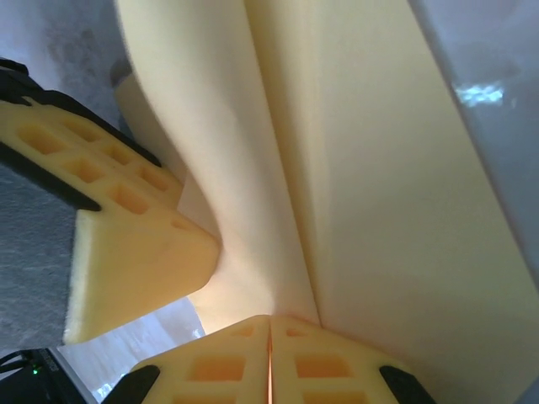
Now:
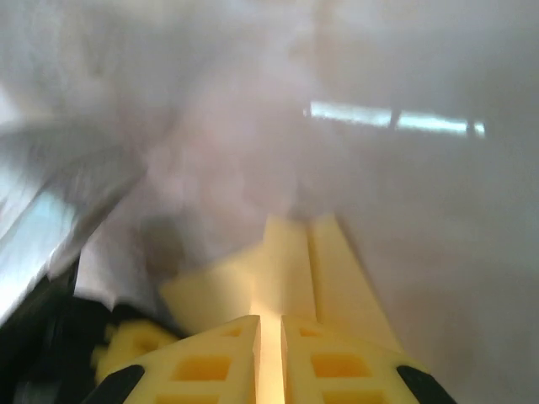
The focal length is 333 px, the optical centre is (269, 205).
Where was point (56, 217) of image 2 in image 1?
out of view
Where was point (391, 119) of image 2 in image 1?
out of view
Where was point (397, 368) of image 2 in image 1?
on the gripper
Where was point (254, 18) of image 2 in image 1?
out of view
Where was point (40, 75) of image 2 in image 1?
out of view
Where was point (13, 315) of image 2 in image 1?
out of view
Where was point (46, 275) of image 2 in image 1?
out of view
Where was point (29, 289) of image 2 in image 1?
out of view
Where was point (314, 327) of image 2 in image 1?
on the gripper
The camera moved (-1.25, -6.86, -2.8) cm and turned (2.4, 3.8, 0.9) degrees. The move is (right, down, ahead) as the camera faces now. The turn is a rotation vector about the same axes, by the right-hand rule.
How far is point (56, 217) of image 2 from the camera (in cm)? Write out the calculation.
In image 1: out of view, so can't triangulate
Depth ~ 6.0 cm
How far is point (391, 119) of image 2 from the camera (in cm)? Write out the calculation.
In image 1: out of view, so can't triangulate
Depth ~ 7.1 cm
